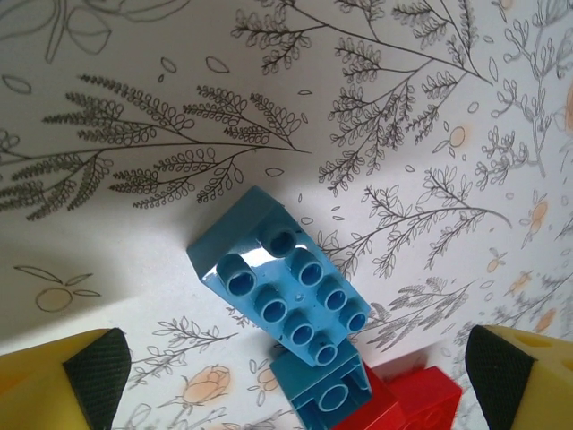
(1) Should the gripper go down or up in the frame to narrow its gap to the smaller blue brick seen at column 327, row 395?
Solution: down
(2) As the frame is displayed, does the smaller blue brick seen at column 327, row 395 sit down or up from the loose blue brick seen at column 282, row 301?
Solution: down
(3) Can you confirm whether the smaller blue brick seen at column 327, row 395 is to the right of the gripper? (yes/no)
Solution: yes
